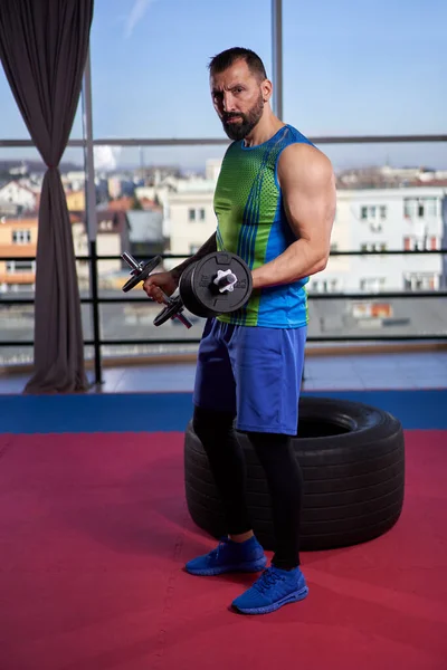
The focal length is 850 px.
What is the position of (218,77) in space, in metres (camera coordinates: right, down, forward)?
(-0.01, -0.64, 2.11)

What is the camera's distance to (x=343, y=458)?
2568 millimetres

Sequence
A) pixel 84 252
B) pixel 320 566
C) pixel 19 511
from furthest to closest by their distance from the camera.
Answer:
pixel 84 252 → pixel 19 511 → pixel 320 566

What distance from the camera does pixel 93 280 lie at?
206 inches

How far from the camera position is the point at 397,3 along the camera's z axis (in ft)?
50.3

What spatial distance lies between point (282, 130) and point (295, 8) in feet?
43.9

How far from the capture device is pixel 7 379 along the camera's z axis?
18.2ft

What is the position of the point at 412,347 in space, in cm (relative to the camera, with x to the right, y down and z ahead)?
(150, 10, 669)

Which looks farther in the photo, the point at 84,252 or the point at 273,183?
the point at 84,252

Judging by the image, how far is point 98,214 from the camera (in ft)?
19.4

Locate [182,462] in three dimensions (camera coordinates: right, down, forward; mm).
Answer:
(-169, 529, 3500)

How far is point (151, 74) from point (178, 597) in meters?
11.5

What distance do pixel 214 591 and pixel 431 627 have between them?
59 centimetres

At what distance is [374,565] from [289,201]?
44.0 inches

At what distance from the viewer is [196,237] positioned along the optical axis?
1456 cm

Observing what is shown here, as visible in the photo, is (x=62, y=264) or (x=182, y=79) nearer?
(x=62, y=264)

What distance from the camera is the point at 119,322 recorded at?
69.7ft

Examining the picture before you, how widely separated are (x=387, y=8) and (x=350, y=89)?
176 cm

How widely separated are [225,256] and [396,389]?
3.17 metres

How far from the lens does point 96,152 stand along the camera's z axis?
5641mm

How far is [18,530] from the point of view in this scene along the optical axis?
279cm

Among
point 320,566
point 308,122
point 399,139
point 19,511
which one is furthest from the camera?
point 308,122
